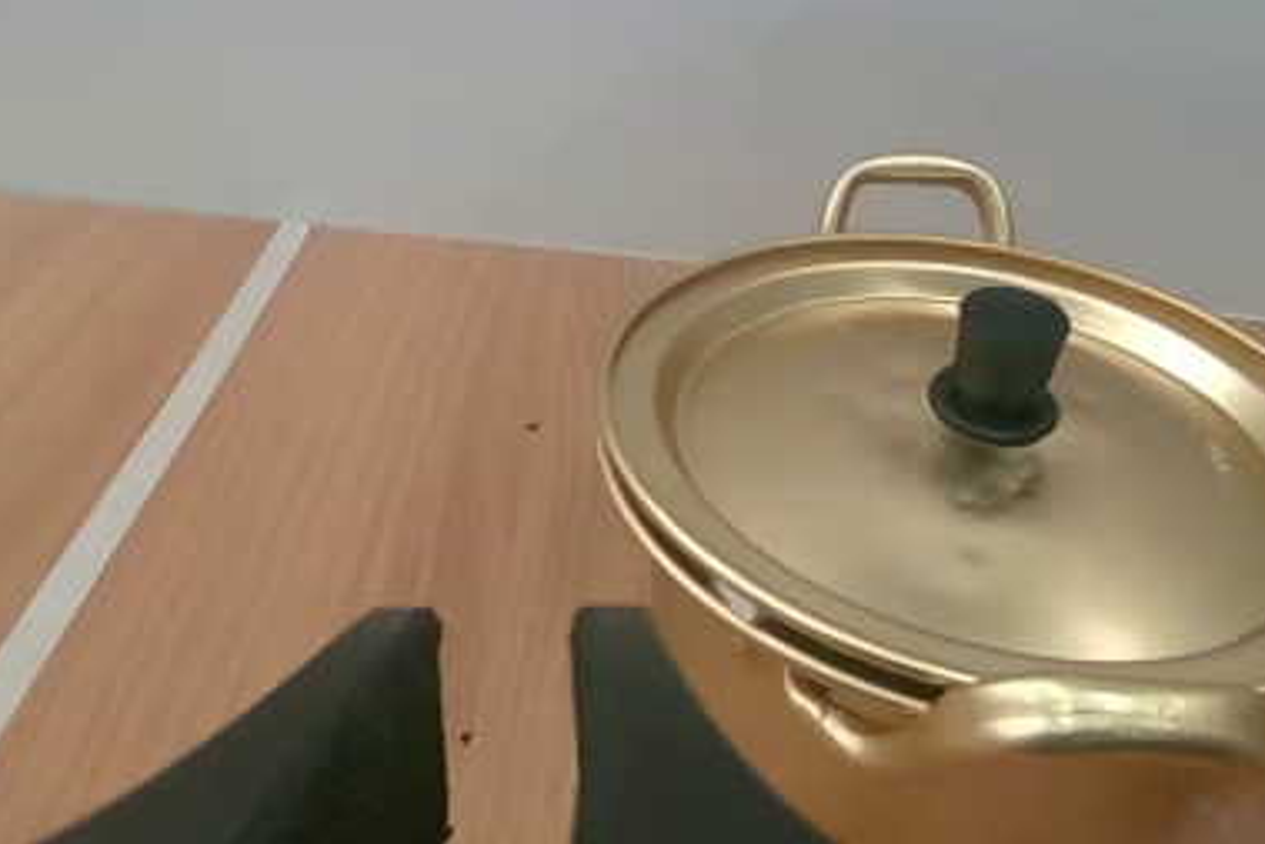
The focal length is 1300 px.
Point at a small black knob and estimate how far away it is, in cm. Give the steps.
Position in the image: (992, 391)
Edge pixels: (983, 437), (1032, 292)
Size in pixels = √((1032 - 983)² + (437 - 292)²) = 153 px
Actual size ≈ 3.2 cm
Depth = focal length × actual size / size in pixels = 1300 × 3.2 / 153 = 27.2 cm
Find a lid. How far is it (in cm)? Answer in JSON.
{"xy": [976, 458], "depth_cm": 26.6}
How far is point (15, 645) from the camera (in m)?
0.301
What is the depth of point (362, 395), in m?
0.403
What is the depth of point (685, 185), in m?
0.478
